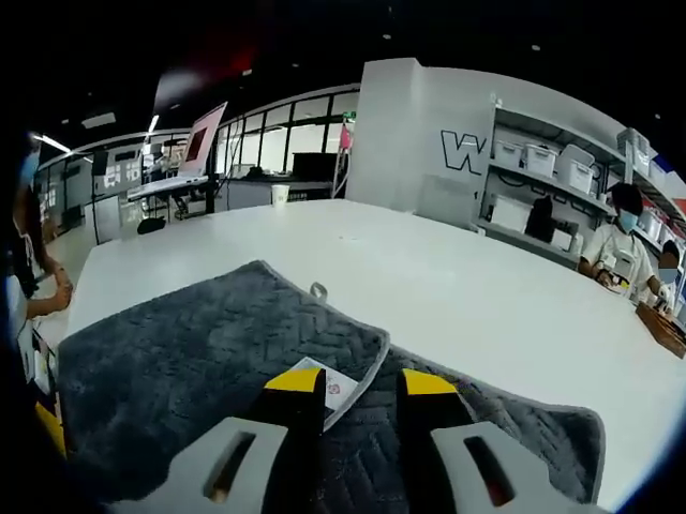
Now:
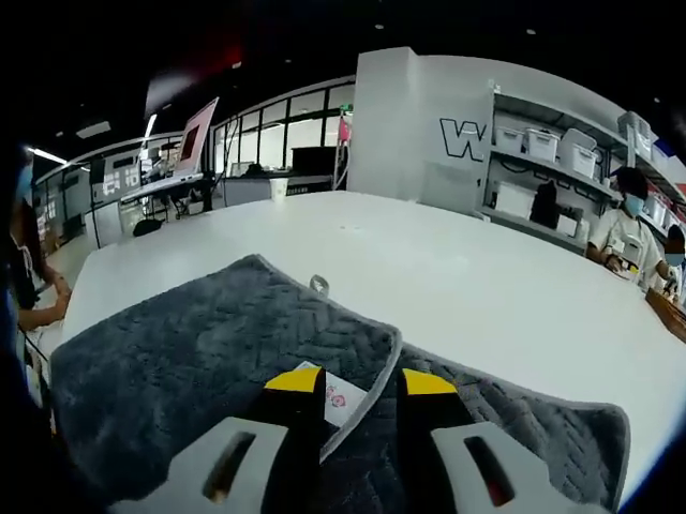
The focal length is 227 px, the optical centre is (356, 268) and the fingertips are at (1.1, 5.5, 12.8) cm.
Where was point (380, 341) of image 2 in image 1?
[371, 342]
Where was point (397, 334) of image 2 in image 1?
[386, 336]
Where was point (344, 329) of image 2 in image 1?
[340, 331]
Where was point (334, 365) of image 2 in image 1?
[332, 361]
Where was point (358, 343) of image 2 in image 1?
[352, 343]
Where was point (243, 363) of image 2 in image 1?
[252, 357]
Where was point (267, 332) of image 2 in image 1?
[272, 331]
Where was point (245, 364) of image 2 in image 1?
[254, 358]
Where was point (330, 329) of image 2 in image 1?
[328, 331]
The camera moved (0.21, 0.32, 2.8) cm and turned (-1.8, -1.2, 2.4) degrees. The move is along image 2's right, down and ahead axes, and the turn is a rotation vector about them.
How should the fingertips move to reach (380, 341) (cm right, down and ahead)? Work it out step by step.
Same point in image 1: (371, 342)
Lens distortion: small
Corrected for the turn = (371, 342) rotated by (1.8, 1.2, -2.4) degrees = (379, 334)
Shift in y = 334 - 341 = -7 px, too small to triangulate
Depth ≈ 17.6 cm
Right of the camera ≈ 2.0 cm
Down from the camera ≈ 6.0 cm
From the fingertips = (right, down, depth) - fingertips = (2.0, 6.0, 17.6) - (1.1, 5.5, 12.8) = (0.9, 0.5, 4.8) cm
Is that point where the fingertips would close? no
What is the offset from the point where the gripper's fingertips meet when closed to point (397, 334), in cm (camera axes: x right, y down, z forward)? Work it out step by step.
Same point in image 1: (386, 336)
Lens distortion: small
Corrected for the turn = (386, 336) rotated by (1.8, 1.2, -2.4) degrees = (393, 327)
Shift in y = 327 - 334 = -7 px, too small to triangulate
Depth ≈ 18.1 cm
Right of the camera ≈ 3.4 cm
Down from the camera ≈ 5.5 cm
From the fingertips = (right, down, depth) - fingertips = (3.4, 5.5, 18.1) - (1.1, 5.5, 12.8) = (2.3, 0.0, 5.3) cm
Is that point where the fingertips would close? no
